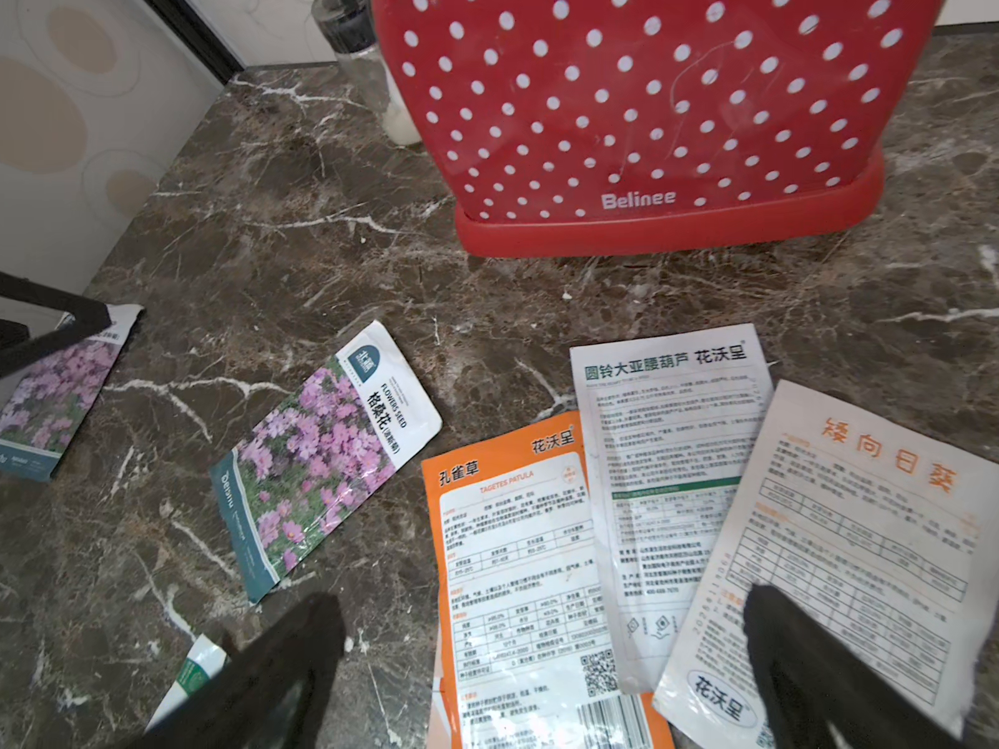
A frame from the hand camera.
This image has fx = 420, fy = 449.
The distance between the lens and the orange-backed packet is 21.2 cm.
The end effector points straight at the orange-backed packet after shifting 0.7 cm left and 13.9 cm down.
